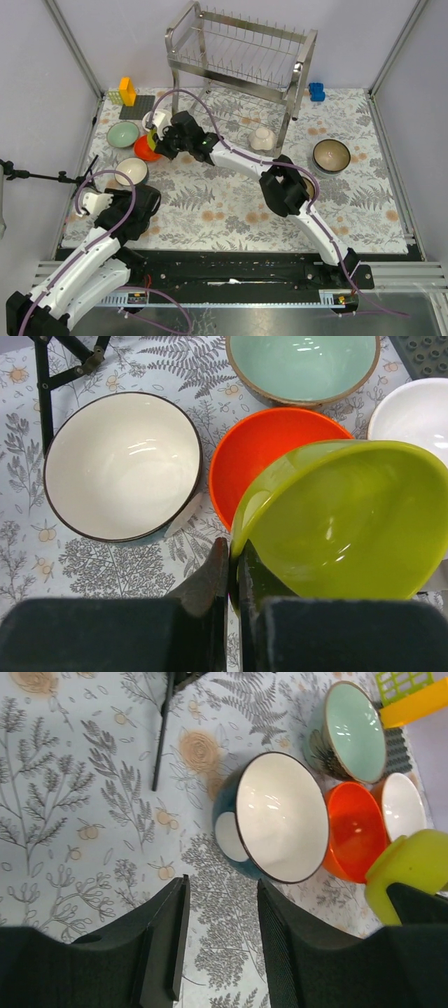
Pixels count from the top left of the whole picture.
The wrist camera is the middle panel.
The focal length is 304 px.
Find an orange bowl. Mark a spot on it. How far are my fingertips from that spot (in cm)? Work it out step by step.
Where the fingertips would meet: pixel (234, 544), depth ≈ 14.9 cm
Orange bowl: pixel (255, 451), depth ≈ 24.5 cm
Ahead = object depth - fingertip depth = 24.5 - 14.9 = 9.6 cm
Right of the fingertips ≈ 1.6 cm
Down from the fingertips ≈ -6.4 cm
Distance = √(ahead² + right² + down²) = √(9.6² + 1.6² + (-6.4)²) = 11.6 cm
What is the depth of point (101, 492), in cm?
26.0
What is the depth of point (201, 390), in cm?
30.0
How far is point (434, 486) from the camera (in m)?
0.130
